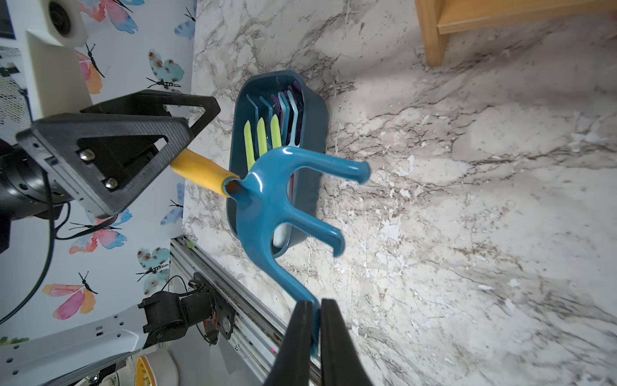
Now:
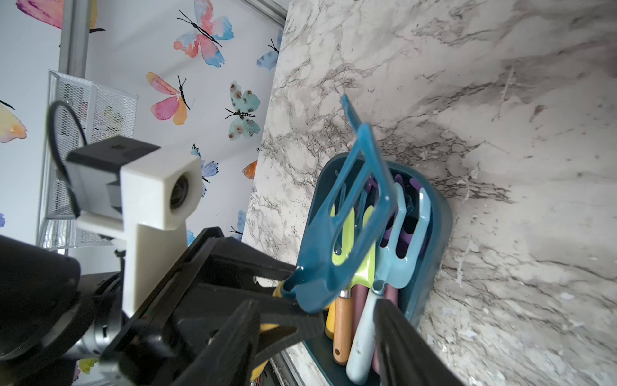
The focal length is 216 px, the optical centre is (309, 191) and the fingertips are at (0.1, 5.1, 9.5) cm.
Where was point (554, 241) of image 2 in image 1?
[375, 104]
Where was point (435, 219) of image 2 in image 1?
[307, 104]
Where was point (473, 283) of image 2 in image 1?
[343, 150]
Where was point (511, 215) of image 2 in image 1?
[356, 97]
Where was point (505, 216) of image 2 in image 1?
[354, 99]
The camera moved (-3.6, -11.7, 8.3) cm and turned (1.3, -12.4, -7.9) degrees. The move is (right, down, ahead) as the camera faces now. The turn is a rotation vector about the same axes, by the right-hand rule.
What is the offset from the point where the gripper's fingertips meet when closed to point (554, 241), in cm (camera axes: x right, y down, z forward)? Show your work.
Same point in image 1: (375, 104)
Lens distortion: small, but non-square pixels can throw off triangulation
Estimated depth ≈ 16.7 cm
Right of the camera ≈ 19.0 cm
Down from the camera ≈ 3.6 cm
Offset = (right, down, depth) - fingertips = (19.0, 3.6, 16.7) - (0.1, 5.1, 9.5) = (18.9, -1.5, 7.2) cm
Between the fingers? no
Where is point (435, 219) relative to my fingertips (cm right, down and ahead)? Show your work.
Same point in image 1: (307, 104)
Lens distortion: small, but non-square pixels can throw off triangulation
Estimated depth ≈ 17.5 cm
Right of the camera ≈ 10.2 cm
Down from the camera ≈ 2.1 cm
Offset = (right, down, depth) - fingertips = (10.2, 2.1, 17.5) - (0.1, 5.1, 9.5) = (10.1, -3.0, 8.0) cm
Between the fingers? no
